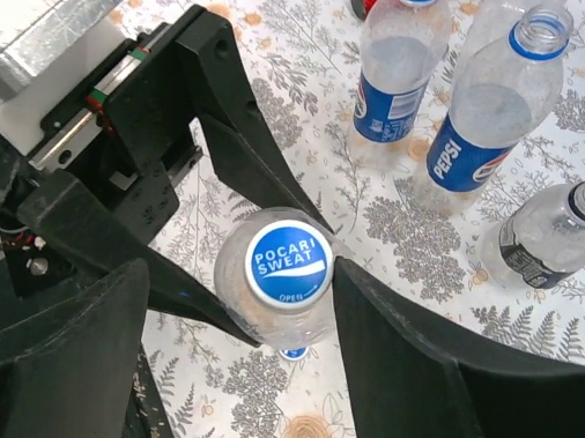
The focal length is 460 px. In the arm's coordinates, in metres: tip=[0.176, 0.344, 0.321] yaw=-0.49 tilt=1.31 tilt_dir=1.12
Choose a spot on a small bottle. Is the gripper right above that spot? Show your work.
Small bottle: at (561, 228)
Going straight down, the gripper lands at: (240, 269)
Offset right in the image ≈ 0.202 m
Offset up in the image ≈ 0.077 m
Image right, in the arm's axes = (cos(yaw), sin(yaw)) = (cos(-0.49), sin(-0.49)) = (0.882, -0.471)
Image up, in the arm's axes = (-sin(yaw), cos(yaw)) = (0.471, 0.882)
Move = offset right × image right + offset up × image up = 0.202 × (0.882, -0.471) + 0.077 × (0.471, 0.882) = (0.214, -0.027) m
Goal = tip + move = (0.176, 0.344) + (0.214, -0.027) = (0.390, 0.317) m
Distance to move = √(0.214² + (-0.027)²) = 0.216 m
Lined up (within 0.02 m)? 0.216 ≥ 0.02, so no
